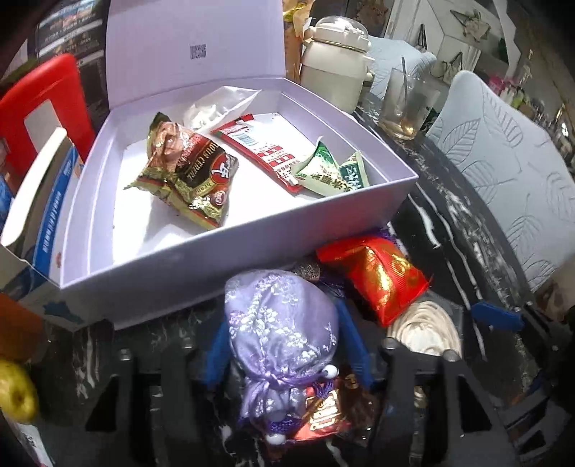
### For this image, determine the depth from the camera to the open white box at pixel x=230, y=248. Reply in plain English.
Its depth is about 10 cm.

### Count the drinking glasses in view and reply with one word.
One

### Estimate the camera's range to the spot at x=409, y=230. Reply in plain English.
18 cm.

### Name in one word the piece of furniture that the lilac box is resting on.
Table

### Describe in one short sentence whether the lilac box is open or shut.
The lilac box is open.

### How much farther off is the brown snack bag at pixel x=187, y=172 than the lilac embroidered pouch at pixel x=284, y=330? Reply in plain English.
Looks like 3 cm.

